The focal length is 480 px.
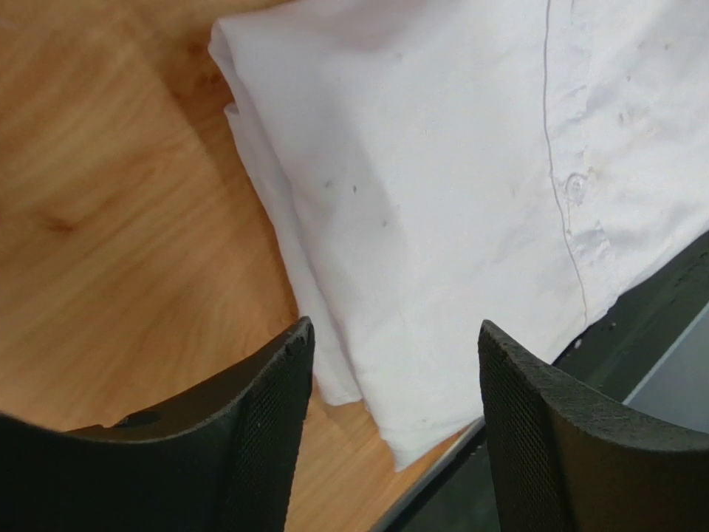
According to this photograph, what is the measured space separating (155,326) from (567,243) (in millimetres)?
199

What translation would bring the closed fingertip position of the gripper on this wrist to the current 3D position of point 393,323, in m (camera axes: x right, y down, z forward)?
(0.004, 0.004, 0.053)

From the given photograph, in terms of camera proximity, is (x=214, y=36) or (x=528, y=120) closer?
(x=214, y=36)

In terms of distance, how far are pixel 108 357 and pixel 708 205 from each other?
0.337 metres

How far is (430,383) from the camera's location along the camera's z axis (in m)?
0.225

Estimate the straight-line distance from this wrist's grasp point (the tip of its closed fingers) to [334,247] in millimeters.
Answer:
45

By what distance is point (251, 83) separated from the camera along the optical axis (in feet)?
0.514

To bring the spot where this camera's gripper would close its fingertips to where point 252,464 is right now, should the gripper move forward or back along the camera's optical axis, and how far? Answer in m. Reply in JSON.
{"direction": "back", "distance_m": 0.061}

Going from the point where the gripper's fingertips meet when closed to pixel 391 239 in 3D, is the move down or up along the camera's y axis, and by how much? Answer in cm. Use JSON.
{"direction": "up", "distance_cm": 3.1}

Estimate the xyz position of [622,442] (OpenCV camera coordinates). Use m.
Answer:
(0.032, 0.021, 0.055)

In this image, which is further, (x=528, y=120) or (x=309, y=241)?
(x=528, y=120)

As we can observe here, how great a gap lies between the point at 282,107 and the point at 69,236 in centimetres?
9.0

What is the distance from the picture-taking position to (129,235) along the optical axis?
18.7cm

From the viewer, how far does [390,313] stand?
0.652 feet

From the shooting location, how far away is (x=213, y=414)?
7.8cm

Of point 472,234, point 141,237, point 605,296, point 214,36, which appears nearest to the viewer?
point 214,36

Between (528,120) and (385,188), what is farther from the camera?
(528,120)

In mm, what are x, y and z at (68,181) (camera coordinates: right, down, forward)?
(-98, -29, 173)

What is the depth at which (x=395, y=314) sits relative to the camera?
0.657 ft

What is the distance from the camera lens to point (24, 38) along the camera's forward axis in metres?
0.155

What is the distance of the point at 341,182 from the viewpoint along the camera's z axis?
17.0 centimetres

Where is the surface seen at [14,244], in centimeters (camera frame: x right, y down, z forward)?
(-11.4, -0.7, 17.1)

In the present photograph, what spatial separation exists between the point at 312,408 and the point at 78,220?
142mm

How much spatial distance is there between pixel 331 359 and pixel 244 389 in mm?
128

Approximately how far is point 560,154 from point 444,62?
0.086m

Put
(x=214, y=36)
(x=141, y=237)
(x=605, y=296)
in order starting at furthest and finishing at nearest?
(x=605, y=296) → (x=141, y=237) → (x=214, y=36)

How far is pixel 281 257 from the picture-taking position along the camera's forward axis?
0.219 meters
